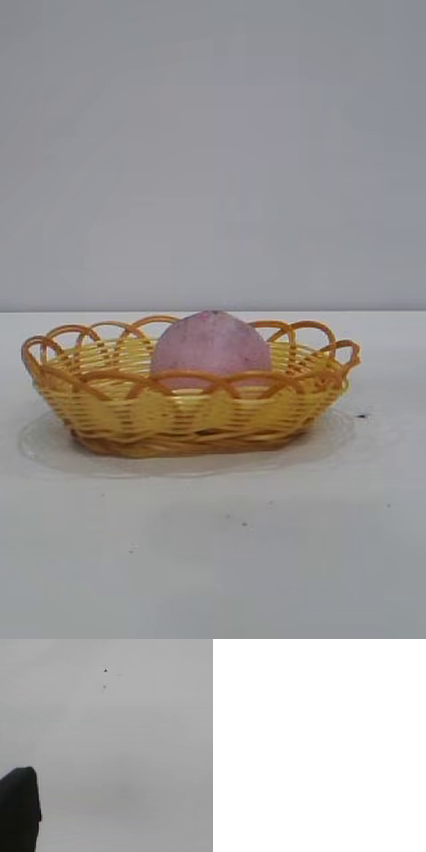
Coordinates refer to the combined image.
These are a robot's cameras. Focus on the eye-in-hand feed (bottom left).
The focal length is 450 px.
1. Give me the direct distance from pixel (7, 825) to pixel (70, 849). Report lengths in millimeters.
It comes to 256mm.
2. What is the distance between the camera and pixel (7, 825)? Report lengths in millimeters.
About 107mm from the camera.
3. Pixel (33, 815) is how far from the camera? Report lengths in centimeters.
Looks like 12.5cm.
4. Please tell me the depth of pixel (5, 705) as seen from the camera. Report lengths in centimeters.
Roughly 43.1cm.
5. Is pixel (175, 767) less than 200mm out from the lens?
No.
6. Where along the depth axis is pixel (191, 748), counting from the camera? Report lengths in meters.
Pixel (191, 748) sits about 0.382m away.
